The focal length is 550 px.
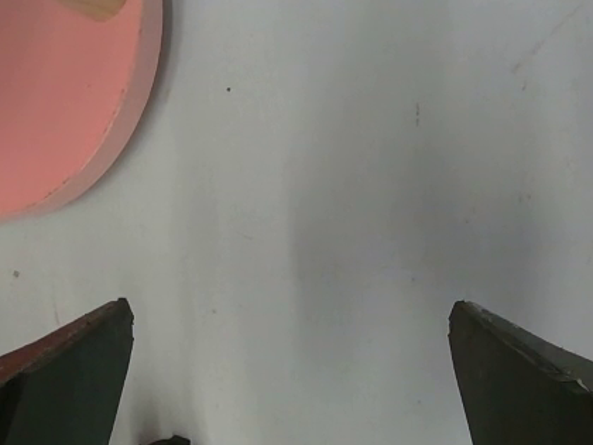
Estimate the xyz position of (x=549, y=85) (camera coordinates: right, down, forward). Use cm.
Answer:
(9.3, -5.0, 20.4)

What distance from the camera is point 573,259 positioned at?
199mm

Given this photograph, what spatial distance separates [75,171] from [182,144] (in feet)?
0.164

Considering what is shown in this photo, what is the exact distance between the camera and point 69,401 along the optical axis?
0.106 meters

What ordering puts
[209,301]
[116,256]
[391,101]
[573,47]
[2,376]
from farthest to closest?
[116,256] → [209,301] → [391,101] → [573,47] → [2,376]

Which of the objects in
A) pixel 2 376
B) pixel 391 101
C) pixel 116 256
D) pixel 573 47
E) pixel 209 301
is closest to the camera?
pixel 2 376

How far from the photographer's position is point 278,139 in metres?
0.245

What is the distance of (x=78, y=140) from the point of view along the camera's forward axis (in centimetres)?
25.0

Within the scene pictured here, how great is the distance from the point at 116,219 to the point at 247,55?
10.3cm

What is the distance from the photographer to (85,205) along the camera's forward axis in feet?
0.935

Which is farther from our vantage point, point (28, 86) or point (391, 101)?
point (28, 86)

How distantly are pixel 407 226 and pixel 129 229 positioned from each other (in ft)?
0.451

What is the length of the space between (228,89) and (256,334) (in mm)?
112

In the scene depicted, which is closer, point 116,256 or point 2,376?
point 2,376

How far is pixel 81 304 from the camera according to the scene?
0.285 meters

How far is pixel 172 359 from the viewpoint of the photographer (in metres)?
0.263

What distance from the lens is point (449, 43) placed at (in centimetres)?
21.8

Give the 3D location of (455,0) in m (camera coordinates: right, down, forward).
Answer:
(0.062, -0.086, 0.218)

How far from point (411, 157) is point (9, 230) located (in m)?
0.224

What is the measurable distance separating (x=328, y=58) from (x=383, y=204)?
0.066 meters

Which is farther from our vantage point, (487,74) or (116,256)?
(116,256)

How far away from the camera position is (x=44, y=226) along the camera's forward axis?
0.969 feet

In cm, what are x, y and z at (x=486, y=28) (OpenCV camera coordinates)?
(7.2, -7.4, 21.4)
